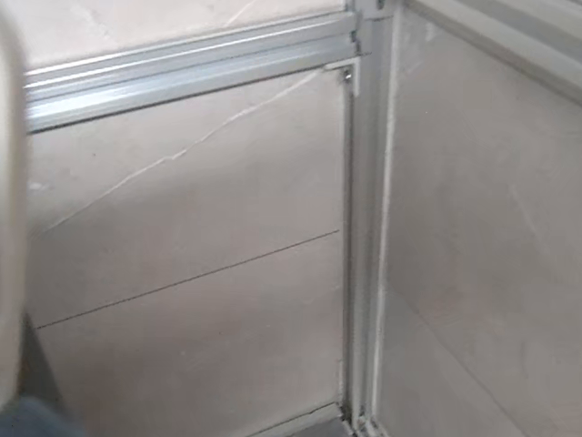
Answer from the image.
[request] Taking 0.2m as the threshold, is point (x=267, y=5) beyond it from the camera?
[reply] Yes.
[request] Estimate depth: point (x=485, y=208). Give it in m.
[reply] Around 0.465m.
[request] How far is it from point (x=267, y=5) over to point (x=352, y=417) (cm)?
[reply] Around 44.3cm.
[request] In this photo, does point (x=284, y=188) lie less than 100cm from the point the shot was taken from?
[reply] Yes.
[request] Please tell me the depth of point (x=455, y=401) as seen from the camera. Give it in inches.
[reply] Around 22.2in.
